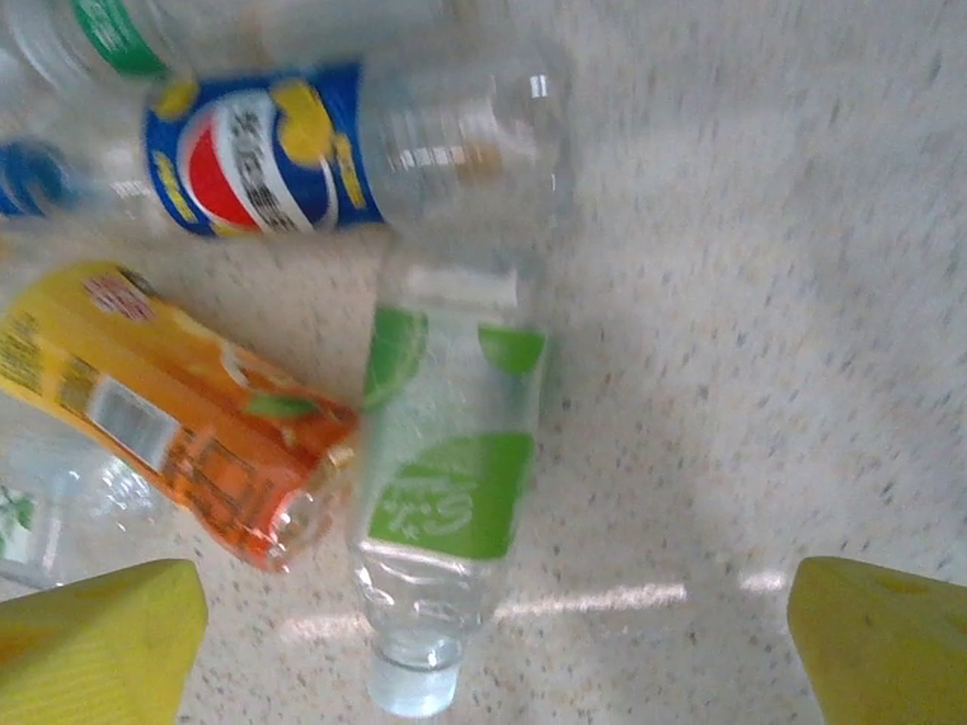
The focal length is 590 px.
Operator: Which horizontal direction in the frame should the gripper slide to line up with the lime-green label at (446, 468)?
Robot: left
Operator: Someone wants to drag the crushed orange-labelled bottle at (166, 408) to the lime-green label at (446, 468). Do they drag it right or left in the picture?
Robot: right
Operator: Which way must the blue-and-red-labelled bottle at (302, 144) move to be centred horizontally in the photo, right or left?
Robot: right
